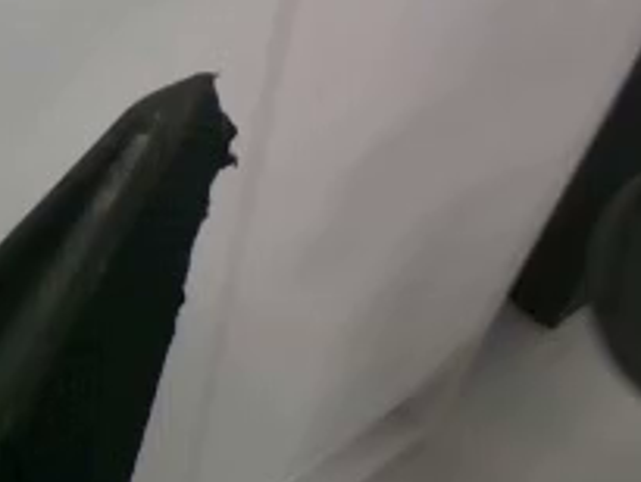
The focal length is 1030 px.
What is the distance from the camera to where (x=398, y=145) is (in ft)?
1.405

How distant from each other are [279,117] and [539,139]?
0.213m

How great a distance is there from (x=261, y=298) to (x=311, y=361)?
0.281 feet

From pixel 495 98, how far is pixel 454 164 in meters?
0.036

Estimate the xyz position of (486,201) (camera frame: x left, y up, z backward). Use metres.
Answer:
(-0.086, 0.021, -0.532)

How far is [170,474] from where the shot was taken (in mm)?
501

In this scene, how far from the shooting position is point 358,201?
17.13 inches

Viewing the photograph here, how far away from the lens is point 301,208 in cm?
40.4

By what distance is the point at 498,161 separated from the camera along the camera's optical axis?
50.8 centimetres

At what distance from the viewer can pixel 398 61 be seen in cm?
38.9

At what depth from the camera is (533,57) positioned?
0.469 meters

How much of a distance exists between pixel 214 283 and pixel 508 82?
0.541 feet

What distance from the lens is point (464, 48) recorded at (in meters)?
0.417

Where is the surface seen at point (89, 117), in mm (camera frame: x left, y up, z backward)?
(62, 35, -296)

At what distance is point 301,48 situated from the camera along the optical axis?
34.1 centimetres

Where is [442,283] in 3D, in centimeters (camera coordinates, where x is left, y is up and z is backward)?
(-6.7, -2.2, -56.3)
